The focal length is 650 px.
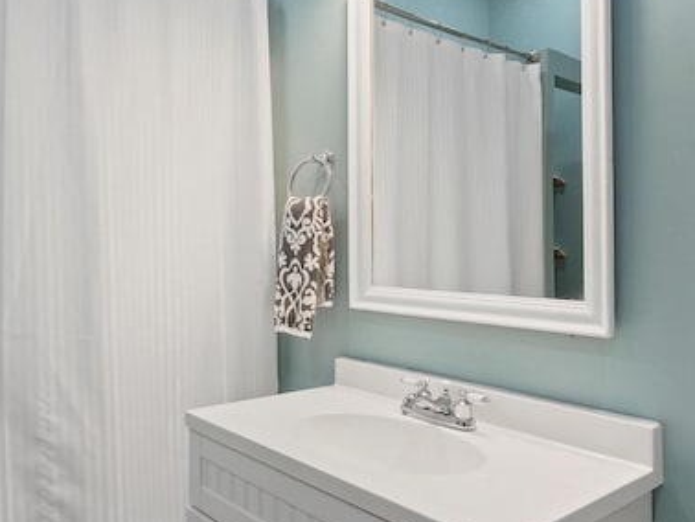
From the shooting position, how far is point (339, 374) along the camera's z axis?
1.70 metres

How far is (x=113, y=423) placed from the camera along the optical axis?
1.57 m

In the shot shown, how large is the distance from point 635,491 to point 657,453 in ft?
0.32

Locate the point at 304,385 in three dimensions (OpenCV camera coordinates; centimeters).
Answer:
(-13, 36, 187)

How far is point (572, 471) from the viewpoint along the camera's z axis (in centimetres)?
110

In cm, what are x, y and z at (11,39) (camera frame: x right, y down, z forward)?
(-76, -50, 144)

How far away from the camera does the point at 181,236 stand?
1713 mm

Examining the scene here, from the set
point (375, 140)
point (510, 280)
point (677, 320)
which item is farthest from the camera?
point (375, 140)

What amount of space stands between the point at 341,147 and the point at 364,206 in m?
0.20

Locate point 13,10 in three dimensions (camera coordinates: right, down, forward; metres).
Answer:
(-0.76, -0.57, 1.44)

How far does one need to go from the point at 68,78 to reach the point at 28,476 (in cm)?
95

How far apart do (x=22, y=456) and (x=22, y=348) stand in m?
0.25

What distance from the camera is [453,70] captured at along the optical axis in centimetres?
150

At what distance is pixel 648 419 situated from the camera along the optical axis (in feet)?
3.83

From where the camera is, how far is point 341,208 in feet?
5.74

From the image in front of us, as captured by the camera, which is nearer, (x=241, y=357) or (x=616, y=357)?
(x=616, y=357)

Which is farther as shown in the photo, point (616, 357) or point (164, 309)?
point (164, 309)

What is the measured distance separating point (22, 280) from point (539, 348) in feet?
3.74

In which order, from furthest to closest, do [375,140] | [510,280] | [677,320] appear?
1. [375,140]
2. [510,280]
3. [677,320]

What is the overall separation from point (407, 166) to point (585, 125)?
1.53 feet

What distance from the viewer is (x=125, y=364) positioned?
62.9 inches

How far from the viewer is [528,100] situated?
136cm

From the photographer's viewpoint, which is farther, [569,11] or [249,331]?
[249,331]
